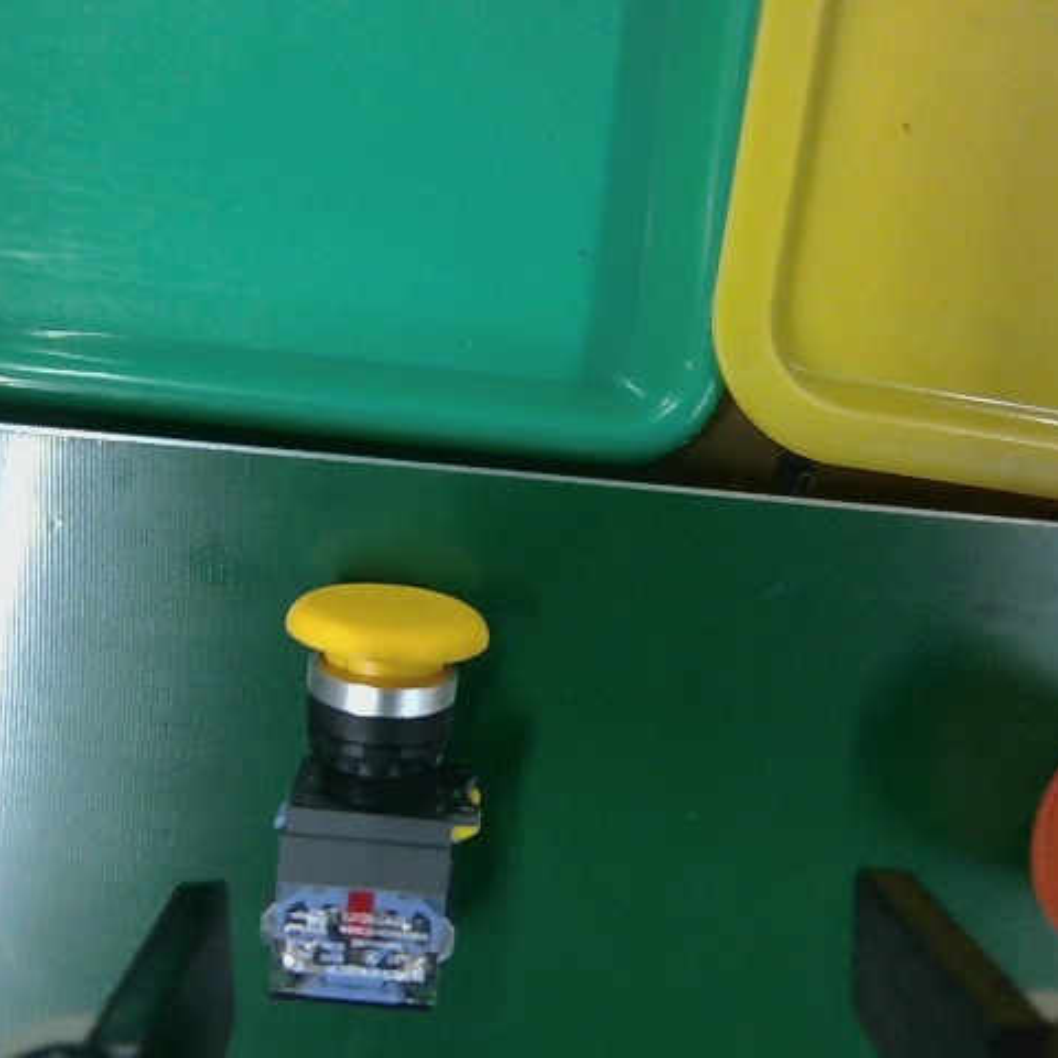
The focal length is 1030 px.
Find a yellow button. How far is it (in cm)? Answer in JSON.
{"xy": [389, 633], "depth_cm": 19.5}
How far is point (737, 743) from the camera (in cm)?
22.0
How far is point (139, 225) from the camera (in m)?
0.27
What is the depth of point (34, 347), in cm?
26.3
